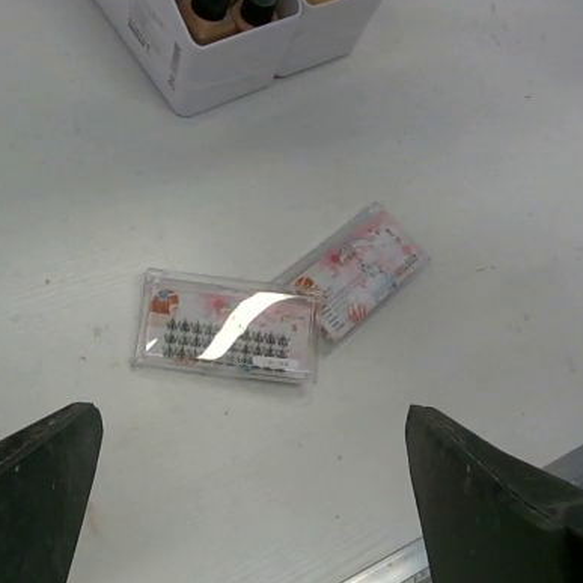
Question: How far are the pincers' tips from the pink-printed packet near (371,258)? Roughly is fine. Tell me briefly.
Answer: 30 cm from the fingertips.

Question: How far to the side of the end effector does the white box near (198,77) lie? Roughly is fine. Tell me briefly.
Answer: Around 5 cm to the left.

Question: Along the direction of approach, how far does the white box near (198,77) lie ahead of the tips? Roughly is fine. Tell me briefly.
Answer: Approximately 32 cm.

